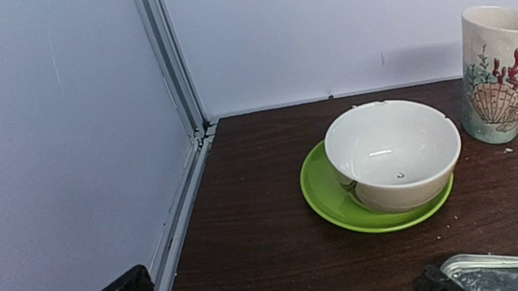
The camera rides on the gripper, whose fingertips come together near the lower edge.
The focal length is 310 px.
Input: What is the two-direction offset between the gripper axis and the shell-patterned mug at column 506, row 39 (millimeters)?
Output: Right by 206 mm; up by 64 mm
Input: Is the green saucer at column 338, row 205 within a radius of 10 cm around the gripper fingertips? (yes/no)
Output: No
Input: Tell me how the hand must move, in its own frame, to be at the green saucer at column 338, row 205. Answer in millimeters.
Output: Right by 50 mm; down by 94 mm; forward by 160 mm
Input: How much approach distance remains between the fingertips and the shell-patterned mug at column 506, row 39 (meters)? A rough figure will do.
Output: 0.18 m
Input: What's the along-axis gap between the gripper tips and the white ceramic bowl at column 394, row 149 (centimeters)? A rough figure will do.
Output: 20 cm
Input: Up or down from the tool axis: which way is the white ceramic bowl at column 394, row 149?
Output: Down
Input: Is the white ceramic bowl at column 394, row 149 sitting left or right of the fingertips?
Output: Right
